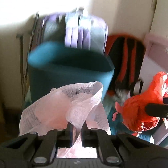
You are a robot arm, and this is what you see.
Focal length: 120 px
Taking depth into account, what's the distance between pixel (3, 36) and pixel (45, 140)?
A: 1344 mm
B: 743 mm
B
Measure how far pixel (138, 165) and pixel (2, 43) are from each other.
A: 801 mm
B: 563 mm
C: 395 mm
A
depth of pixel (3, 36) relative to pixel (108, 156), how much more
A: 2007 mm
B: 3955 mm
C: 1019 mm
D: 517 mm
D
Is the separation between pixel (18, 107) and the camera under 2000 mm?
A: No
B: Yes
B
Determine the distance from pixel (166, 146) to pixel (18, 107).
A: 280 mm
B: 1303 mm
C: 604 mm
D: 2812 mm
B
Is it more than 41 mm from the camera to pixel (45, 140)?
A: Yes
B: No
A
